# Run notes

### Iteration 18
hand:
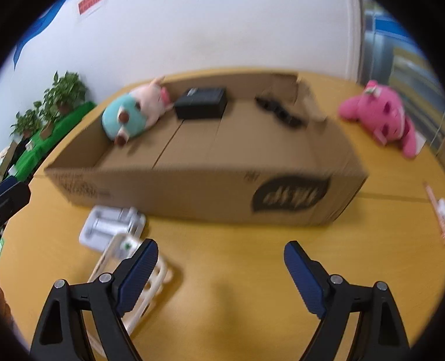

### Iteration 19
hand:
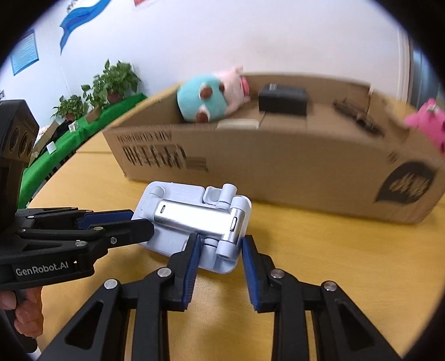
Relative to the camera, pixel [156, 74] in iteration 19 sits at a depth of 103.1 centimeters.
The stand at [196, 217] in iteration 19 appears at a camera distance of 12.9 centimeters.
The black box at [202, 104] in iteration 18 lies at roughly 34.8 centimeters from the camera.
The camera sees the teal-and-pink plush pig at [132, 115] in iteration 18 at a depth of 30.8 centimeters.
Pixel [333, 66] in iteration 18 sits 66.1 centimeters from the camera.
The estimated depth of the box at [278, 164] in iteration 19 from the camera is 15.6 centimeters.
